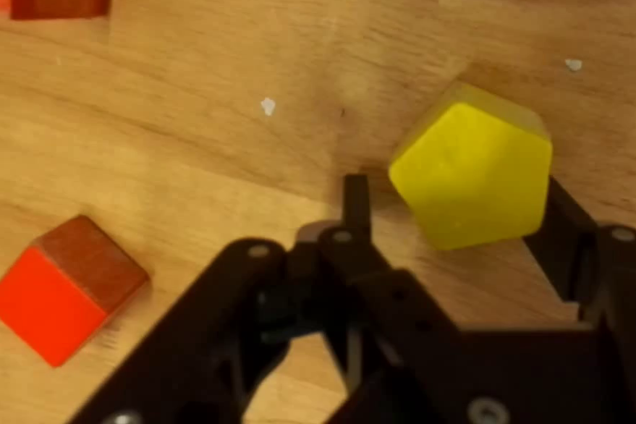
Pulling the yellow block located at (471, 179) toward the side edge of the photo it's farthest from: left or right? left
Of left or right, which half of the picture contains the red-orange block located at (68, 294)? left
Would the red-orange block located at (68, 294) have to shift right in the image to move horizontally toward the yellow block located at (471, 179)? yes
